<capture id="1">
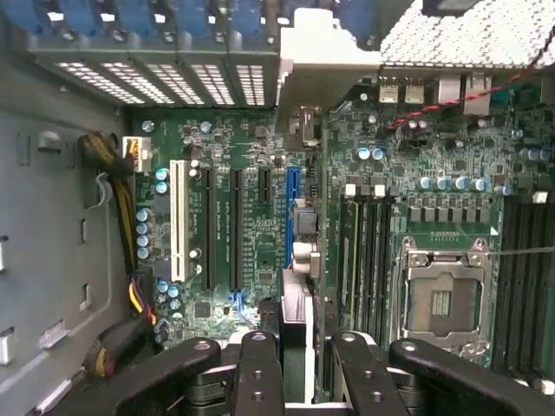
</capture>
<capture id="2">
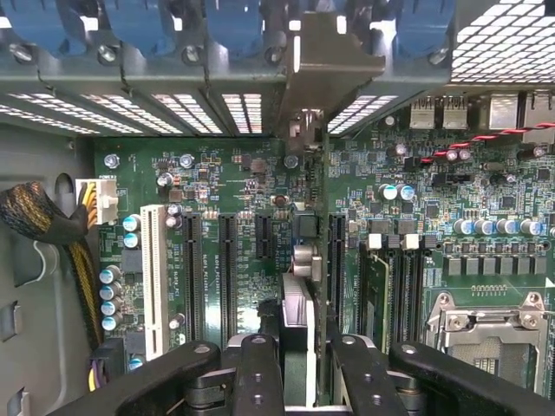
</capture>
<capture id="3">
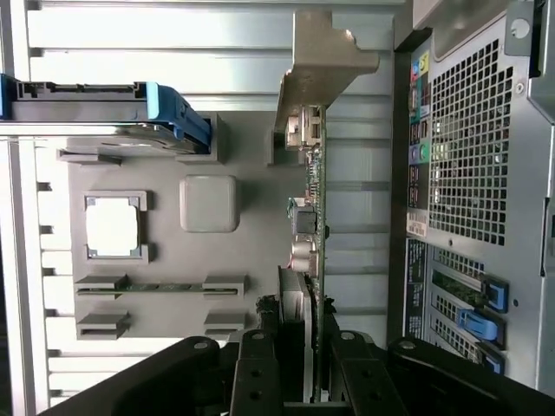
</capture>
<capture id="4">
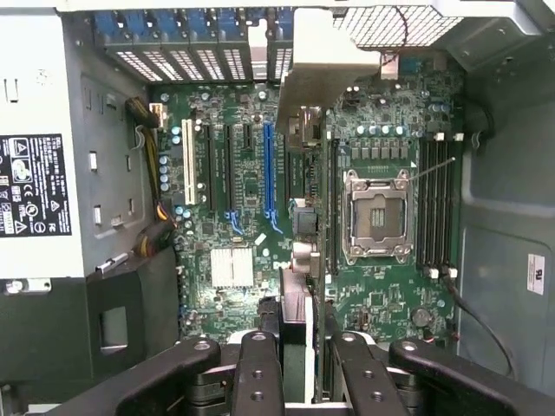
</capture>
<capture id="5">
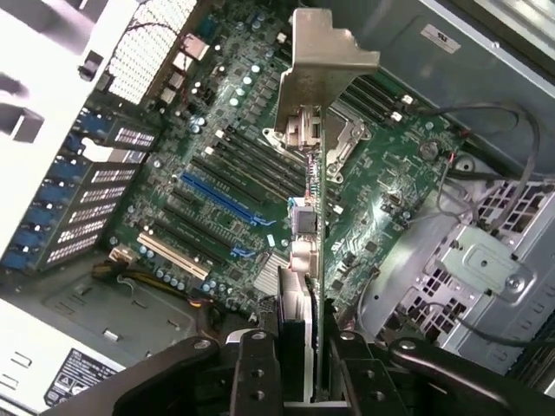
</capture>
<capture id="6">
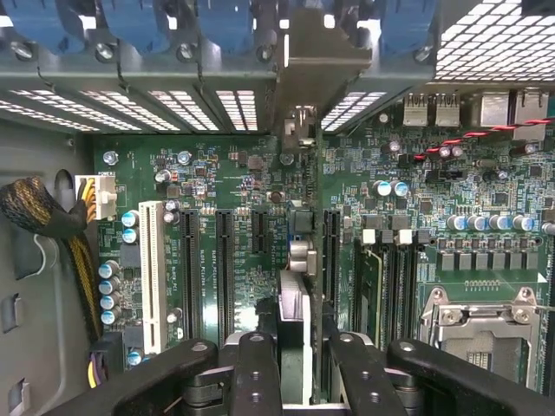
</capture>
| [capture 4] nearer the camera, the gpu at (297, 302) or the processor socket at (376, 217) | the gpu |
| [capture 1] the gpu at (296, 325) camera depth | 0.120 meters |
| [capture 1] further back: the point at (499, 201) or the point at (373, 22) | the point at (499, 201) |
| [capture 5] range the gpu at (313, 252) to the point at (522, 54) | 0.211 meters |
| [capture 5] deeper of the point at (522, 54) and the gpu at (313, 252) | the point at (522, 54) |
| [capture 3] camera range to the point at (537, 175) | 0.154 meters |
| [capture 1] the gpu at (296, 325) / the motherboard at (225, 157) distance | 0.158 meters |
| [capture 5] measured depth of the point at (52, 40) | 0.368 meters |
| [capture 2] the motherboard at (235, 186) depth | 0.195 meters |
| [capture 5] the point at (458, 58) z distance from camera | 0.266 meters |
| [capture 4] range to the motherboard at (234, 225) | 0.355 meters |
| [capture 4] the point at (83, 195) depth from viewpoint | 0.224 meters |
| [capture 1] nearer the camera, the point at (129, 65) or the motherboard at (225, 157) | the point at (129, 65) |
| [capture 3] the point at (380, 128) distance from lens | 0.310 meters |
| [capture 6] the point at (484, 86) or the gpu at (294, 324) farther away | the point at (484, 86) |
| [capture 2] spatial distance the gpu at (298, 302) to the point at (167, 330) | 0.104 meters |
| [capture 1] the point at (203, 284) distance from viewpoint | 0.253 meters |
